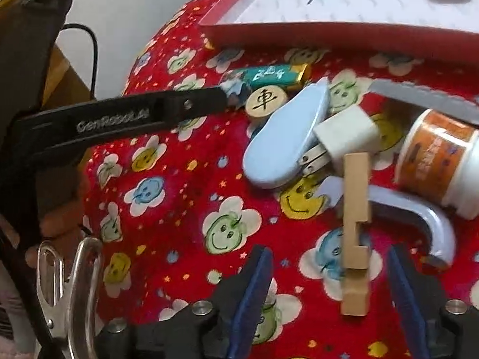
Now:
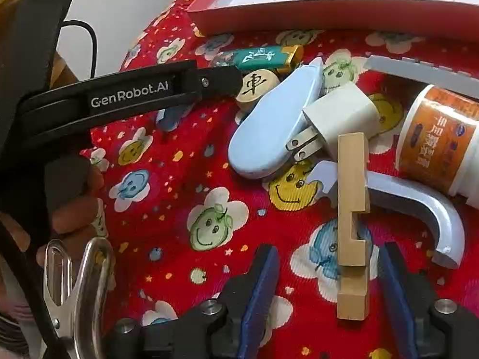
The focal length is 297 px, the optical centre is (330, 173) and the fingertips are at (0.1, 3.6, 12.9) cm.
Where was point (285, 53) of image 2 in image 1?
[294, 71]
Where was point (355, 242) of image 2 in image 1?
[358, 247]
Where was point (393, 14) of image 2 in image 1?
[394, 38]
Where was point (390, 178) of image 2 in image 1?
[389, 191]
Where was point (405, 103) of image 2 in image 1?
[404, 123]
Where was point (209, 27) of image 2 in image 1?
[219, 41]
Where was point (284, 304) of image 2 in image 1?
[293, 302]
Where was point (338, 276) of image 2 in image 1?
[341, 277]
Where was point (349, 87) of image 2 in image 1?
[354, 110]
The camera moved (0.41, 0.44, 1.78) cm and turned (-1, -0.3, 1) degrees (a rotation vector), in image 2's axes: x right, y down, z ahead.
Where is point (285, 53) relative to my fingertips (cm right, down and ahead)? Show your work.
In image 1: (294, 71)
Lens distortion: too large to triangulate
Depth ≈ 18.5 cm
Right of the camera ≈ -3.1 cm
Down from the camera ≈ -8.1 cm
Offset = (right, down, depth) - fingertips = (-3.1, -8.1, 18.5) - (0.1, 3.6, 12.9) = (-3.2, -11.7, 5.6) cm
Between the fingers? no
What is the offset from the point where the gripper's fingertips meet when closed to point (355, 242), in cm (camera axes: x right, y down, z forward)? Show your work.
In image 1: (358, 247)
Lens distortion: small
Without the rotation = (358, 247) rotated by (1, 0.3, -1) degrees = (361, 241)
Disparity in x = 361 - 355 = 6 px, too small to triangulate
Depth ≈ 11.2 cm
Right of the camera = (x - centre x) · depth / focal length = (355 - 330) · 11.2 / 297 = 0.9 cm
Down from the camera = (y - centre y) · depth / focal length = (242 - 173) · 11.2 / 297 = 2.6 cm
Offset = (right, down, depth) - fingertips = (0.9, 2.6, 11.2) - (0.1, 3.6, 12.9) = (0.8, -1.0, -1.7) cm
Between the fingers? maybe
